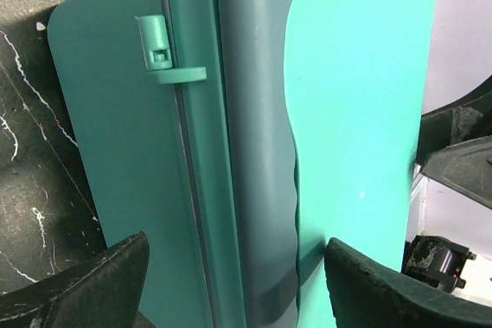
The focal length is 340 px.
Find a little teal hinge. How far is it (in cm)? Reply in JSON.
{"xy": [158, 58], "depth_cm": 9.8}
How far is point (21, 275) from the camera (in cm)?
20.5
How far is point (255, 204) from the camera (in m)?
0.107
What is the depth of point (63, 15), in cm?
15.9
